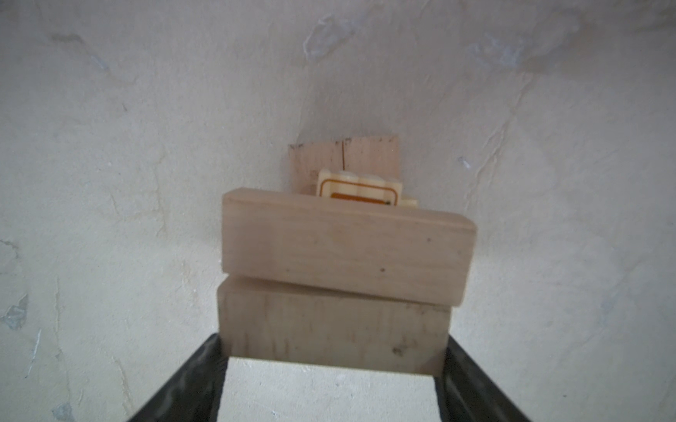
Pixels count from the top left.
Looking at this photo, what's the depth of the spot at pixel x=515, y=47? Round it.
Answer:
Looks like 12 centimetres.
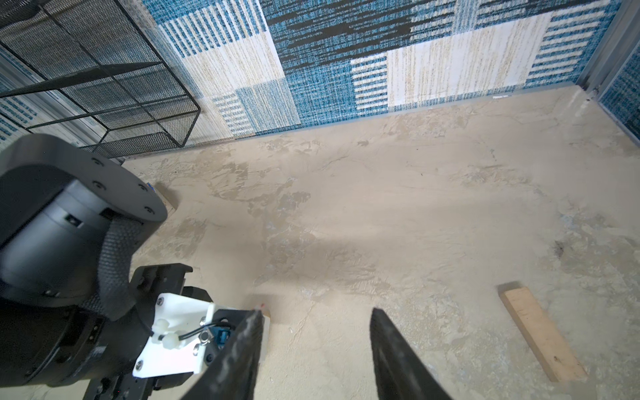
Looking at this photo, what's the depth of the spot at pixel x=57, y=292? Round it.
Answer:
Looks like 11 centimetres.
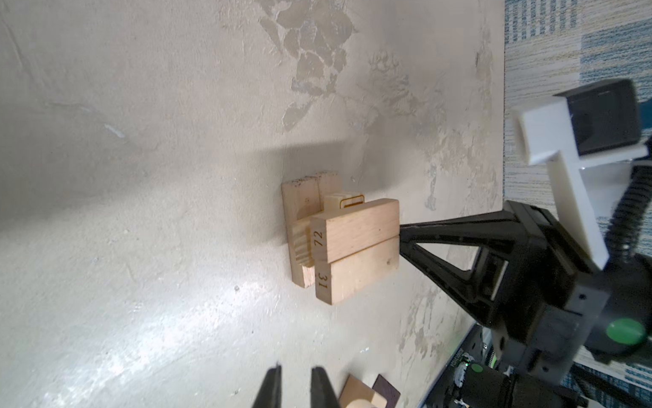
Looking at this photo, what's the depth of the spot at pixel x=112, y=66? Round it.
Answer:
Looks like 13 centimetres.
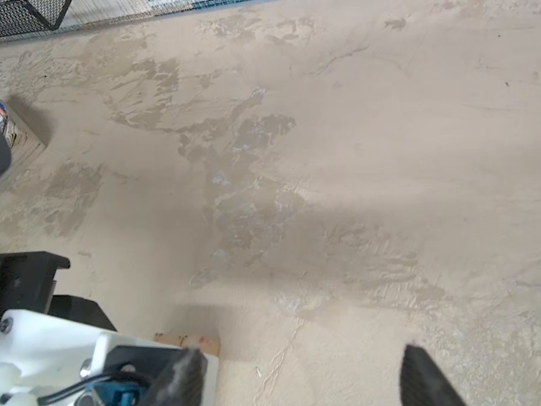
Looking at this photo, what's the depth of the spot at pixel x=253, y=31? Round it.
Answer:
Looks like 47 centimetres.
